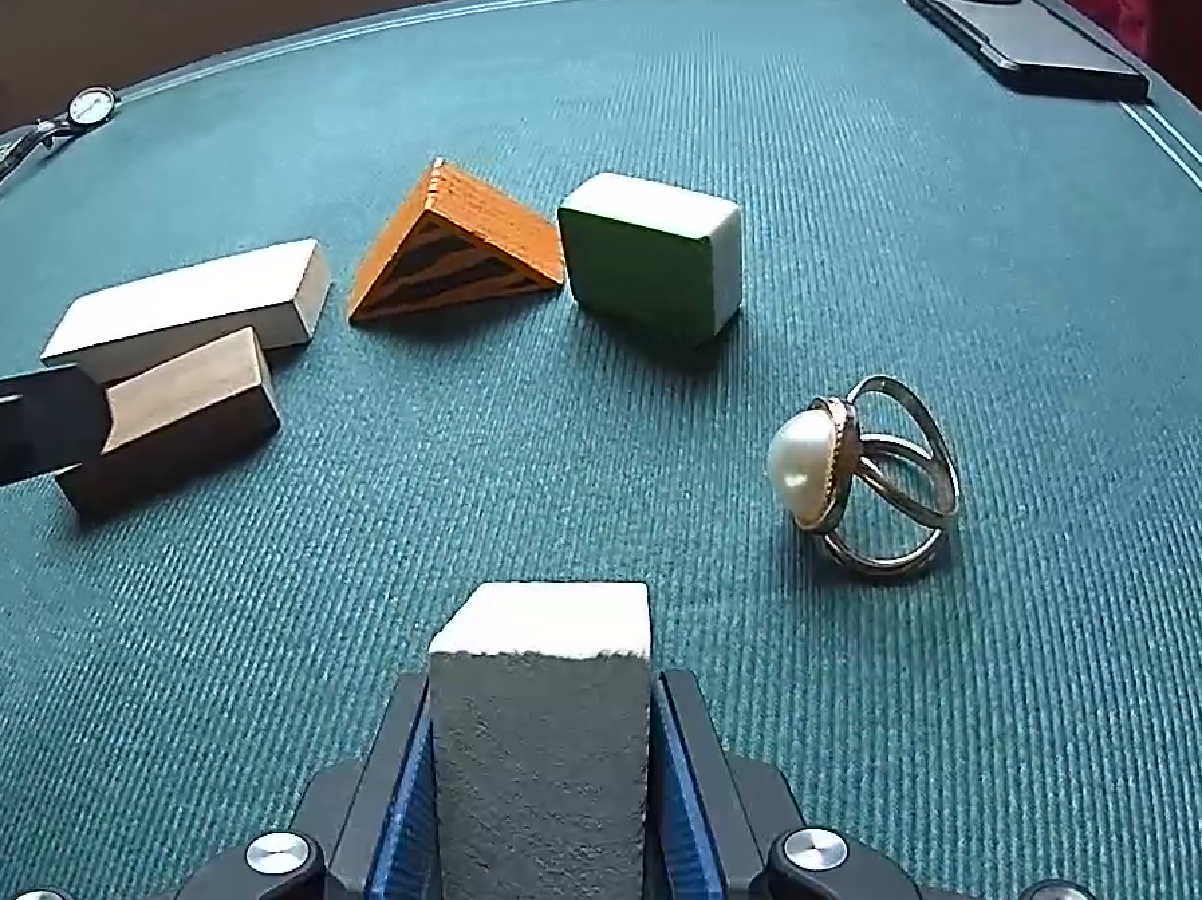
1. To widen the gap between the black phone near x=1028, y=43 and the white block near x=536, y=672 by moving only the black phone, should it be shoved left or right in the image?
Right.
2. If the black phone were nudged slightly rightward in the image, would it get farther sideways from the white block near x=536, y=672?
Yes.
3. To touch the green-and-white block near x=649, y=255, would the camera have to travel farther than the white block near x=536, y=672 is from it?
Yes.
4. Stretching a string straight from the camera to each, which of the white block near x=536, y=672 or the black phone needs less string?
The white block.
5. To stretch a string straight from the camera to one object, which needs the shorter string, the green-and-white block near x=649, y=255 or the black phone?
The green-and-white block.
